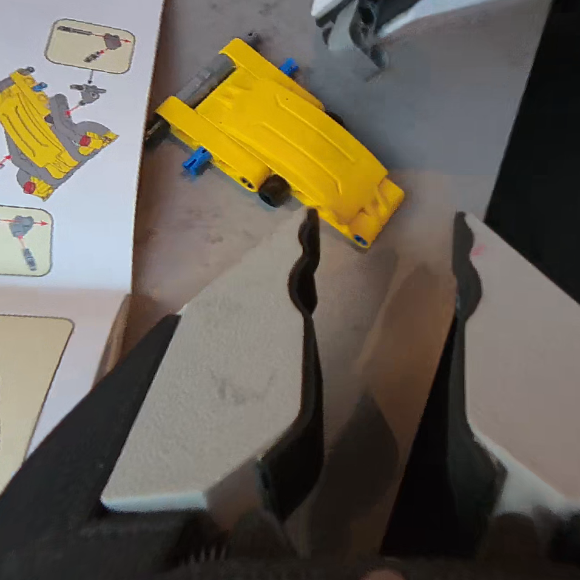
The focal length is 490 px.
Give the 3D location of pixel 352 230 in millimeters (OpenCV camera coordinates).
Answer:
(23, -20, 159)

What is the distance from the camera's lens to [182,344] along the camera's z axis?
0.09m

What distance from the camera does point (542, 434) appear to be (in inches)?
2.60

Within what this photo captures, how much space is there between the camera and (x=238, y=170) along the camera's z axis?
15.8cm

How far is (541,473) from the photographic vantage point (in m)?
0.06

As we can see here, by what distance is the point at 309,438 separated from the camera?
7.6 centimetres

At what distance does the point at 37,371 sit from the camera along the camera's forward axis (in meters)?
0.12

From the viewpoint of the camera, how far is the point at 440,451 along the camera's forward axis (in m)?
0.16

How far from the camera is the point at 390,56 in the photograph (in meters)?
0.18

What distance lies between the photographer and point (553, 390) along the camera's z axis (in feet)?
0.23
